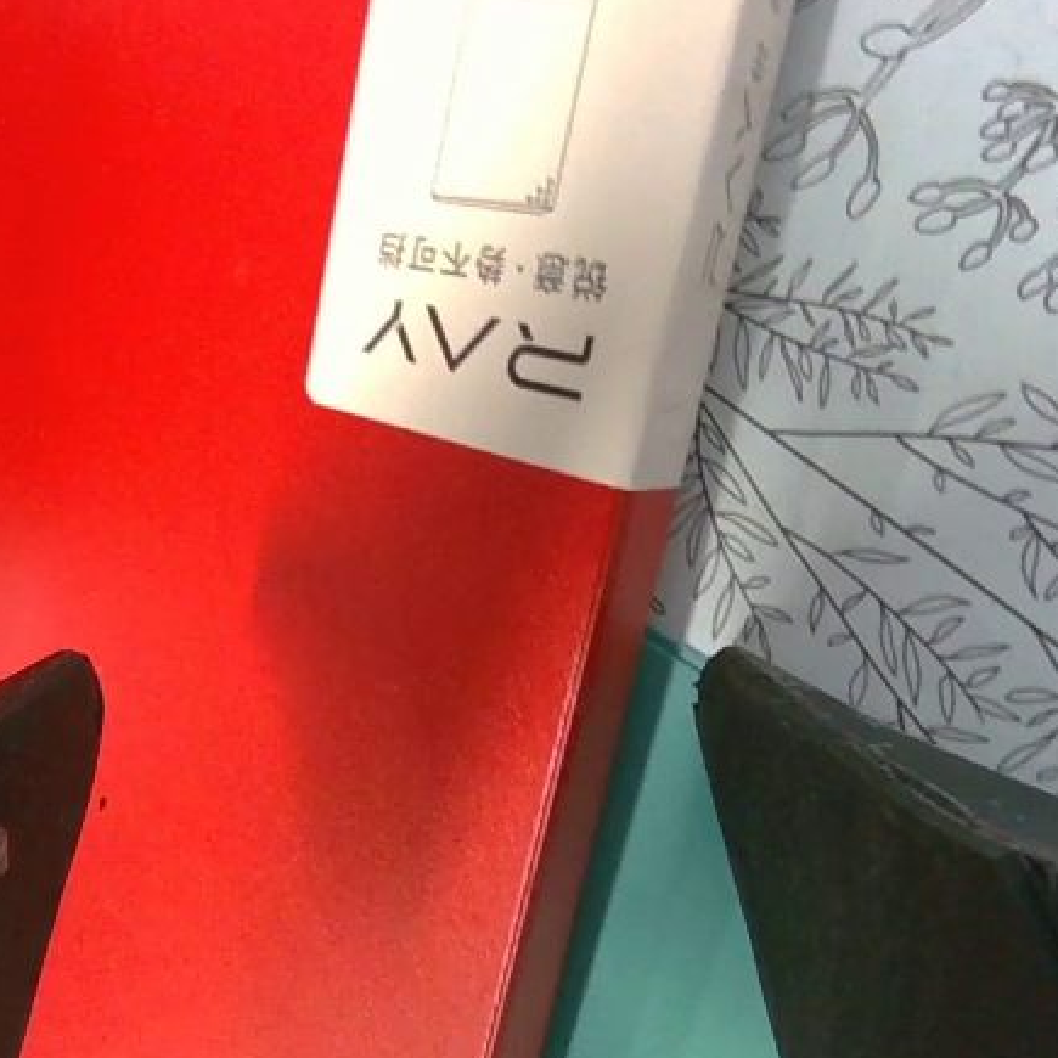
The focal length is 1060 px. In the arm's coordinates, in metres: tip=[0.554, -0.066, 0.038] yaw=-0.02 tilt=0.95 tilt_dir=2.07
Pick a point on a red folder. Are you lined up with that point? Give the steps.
Red folder: at (346, 597)
Where the gripper would land, going straight down: (421, 664)
Error right in the image ≈ -0.015 m
Error up in the image ≈ 0.009 m
Image right, in the arm's axes = (cos(yaw), sin(yaw)) = (cos(-0.02), sin(-0.02)) = (1.000, -0.020)
Image up, in the arm's axes = (-sin(yaw), cos(yaw)) = (0.020, 1.000)
Move = error right × image right + error up × image up = -0.015 × (1.000, -0.020) + 0.009 × (0.020, 1.000) = (-0.015, 0.009) m
Goal = tip + move = (0.554, -0.066) + (-0.015, 0.009) = (0.539, -0.057) m
Distance to move = √((-0.015)² + 0.009²) = 0.017 m
Lined up (within 0.02 m)? 0.017 < 0.02, so yes
